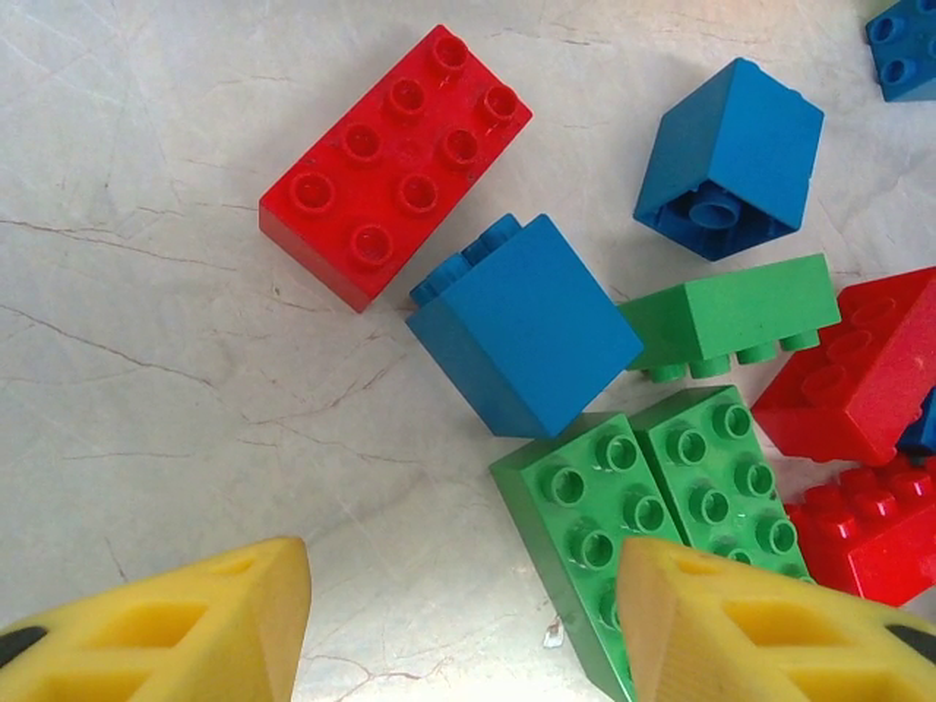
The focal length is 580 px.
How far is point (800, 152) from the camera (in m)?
0.153
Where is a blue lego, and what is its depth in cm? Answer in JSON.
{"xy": [515, 318], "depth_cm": 12.0}
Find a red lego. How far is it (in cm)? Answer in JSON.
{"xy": [353, 211], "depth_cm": 12.4}
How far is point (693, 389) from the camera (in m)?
0.164
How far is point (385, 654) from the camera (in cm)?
13.4
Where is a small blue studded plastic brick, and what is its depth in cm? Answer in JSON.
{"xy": [901, 32], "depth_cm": 20.5}
